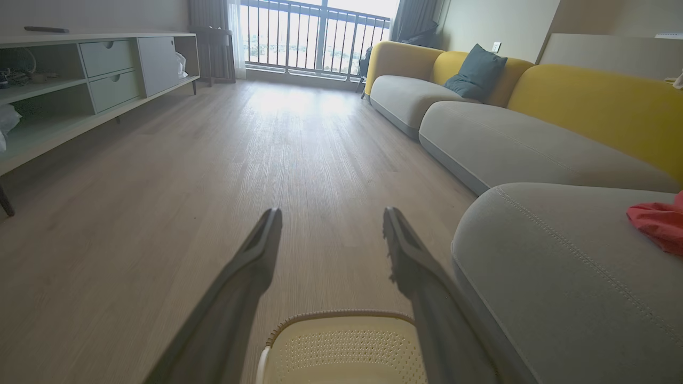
From where the camera is, is the point at (330, 121) the more distant one compared to the long sofa located at (512, 144)? (Y/N)
Y
Compared with the dark teal cushion located at (476, 72), is the point at (379, 240) closer to the camera? (Y/N)
Y
Estimate, in the real 3D scene, the distance from the dark teal cushion located at (476, 72) to the long sofa located at (512, 144).
98 centimetres
